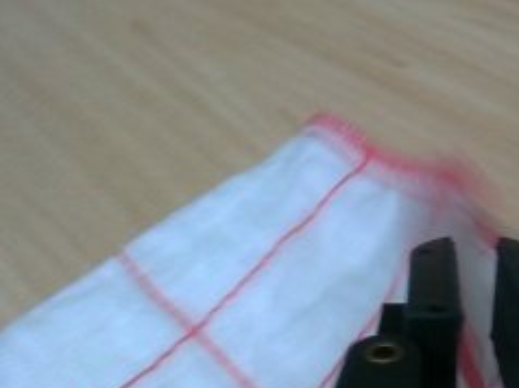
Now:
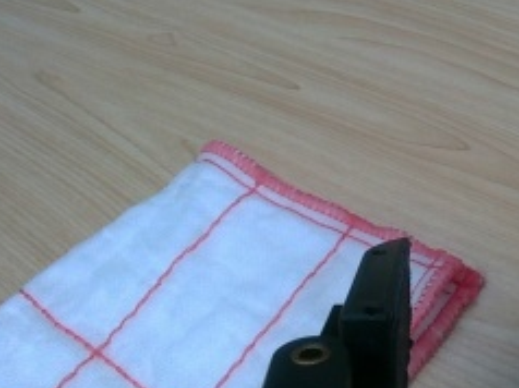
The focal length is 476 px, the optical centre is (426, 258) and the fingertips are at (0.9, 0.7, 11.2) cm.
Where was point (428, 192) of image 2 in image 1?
out of view
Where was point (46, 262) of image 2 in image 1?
[143, 225]
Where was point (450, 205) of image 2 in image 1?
out of view
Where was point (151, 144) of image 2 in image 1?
[250, 110]
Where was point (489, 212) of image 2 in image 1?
out of view
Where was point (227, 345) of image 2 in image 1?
[331, 340]
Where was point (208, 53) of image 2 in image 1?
[310, 18]
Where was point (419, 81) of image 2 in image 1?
out of view
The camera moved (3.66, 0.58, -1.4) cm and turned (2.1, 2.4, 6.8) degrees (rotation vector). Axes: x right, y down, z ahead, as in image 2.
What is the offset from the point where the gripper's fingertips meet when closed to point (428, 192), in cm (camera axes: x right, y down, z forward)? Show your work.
In image 1: out of view, so can't triangulate
Depth by eye ≈ 20.1 cm
Right of the camera = (x - centre x) · depth / focal length = (428 - 426) · 20.1 / 476 = 0.1 cm
Down from the camera = (y - centre y) · depth / focal length = (192 - 258) · 20.1 / 476 = -2.8 cm
Offset = (right, down, depth) - fingertips = (0.1, -2.8, 20.1) - (0.9, 0.7, 11.2) = (-0.8, -3.5, 8.9) cm
Would closing now pinch that exact spot? no
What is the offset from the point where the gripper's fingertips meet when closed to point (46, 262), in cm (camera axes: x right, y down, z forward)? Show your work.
In image 1: (143, 225)
Lens distortion: small
Corrected for the turn = (143, 225) rotated by (-2.1, -2.4, -6.8) degrees = (115, 278)
Disparity in x = 115 - 46 = 69 px
Pixels from centre = 115 - 426 = -311 px
Depth = (focal length · move right - pixels from centre · move ahead) / disparity = (476 · 3.66 - (-311) · (-1.4)) / 69 = (1742.16 - 435.4) / 69 = 1306.76 / 69 = 18.9 cm
Right of the camera ≈ -15.3 cm
Down from the camera ≈ 0.2 cm
Offset = (right, down, depth) - fingertips = (-15.3, 0.2, 18.9) - (0.9, 0.7, 11.2) = (-16.2, -0.5, 7.7) cm
Would closing now pinch that exact spot? no
